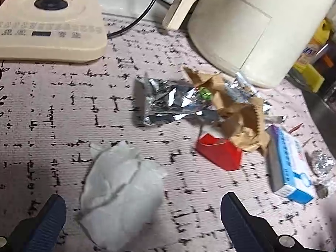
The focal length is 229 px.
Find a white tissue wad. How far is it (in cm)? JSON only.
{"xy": [121, 196], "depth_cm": 16.9}
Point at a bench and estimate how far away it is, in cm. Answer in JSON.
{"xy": [53, 127], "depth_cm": 19.9}
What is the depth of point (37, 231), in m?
0.08
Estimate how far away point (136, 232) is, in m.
0.16
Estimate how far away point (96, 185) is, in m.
0.17
